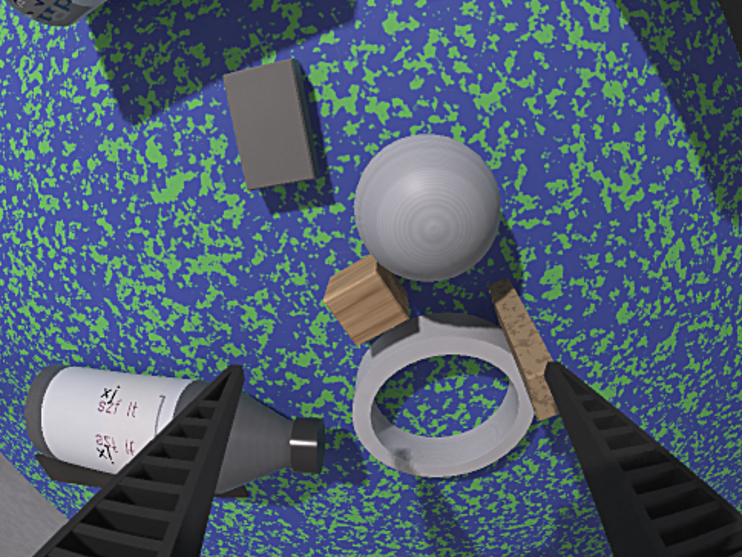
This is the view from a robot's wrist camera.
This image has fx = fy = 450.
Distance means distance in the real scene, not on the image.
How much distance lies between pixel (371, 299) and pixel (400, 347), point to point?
Roughly 30 mm

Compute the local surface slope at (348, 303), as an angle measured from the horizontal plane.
Roughly 0°

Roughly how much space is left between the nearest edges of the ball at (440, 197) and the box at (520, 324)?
Roughly 27 mm

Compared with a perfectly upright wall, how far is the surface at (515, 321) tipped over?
Roughly 0°

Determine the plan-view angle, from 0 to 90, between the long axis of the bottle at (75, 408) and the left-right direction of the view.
Roughly 1°

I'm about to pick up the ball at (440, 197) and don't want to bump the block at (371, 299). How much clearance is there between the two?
Roughly 6 mm

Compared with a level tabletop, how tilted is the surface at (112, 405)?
Roughly 62°

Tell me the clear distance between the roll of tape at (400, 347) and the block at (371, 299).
Roughly 12 mm

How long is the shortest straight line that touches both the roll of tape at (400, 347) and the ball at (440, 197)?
Roughly 33 mm

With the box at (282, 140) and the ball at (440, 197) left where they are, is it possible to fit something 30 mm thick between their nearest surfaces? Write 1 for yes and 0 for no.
0

